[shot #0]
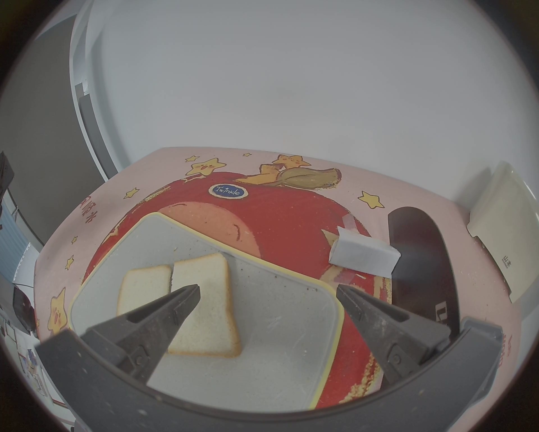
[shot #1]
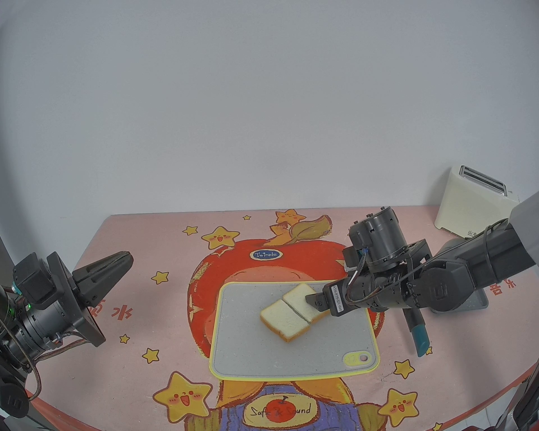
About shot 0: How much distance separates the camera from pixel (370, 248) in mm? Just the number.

108

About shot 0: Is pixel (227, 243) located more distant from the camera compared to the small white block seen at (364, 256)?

Yes

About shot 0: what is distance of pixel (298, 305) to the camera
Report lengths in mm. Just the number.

99

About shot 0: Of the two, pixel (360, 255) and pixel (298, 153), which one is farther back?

pixel (298, 153)

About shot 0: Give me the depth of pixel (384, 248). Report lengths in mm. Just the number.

106

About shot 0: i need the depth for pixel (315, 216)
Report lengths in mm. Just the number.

172

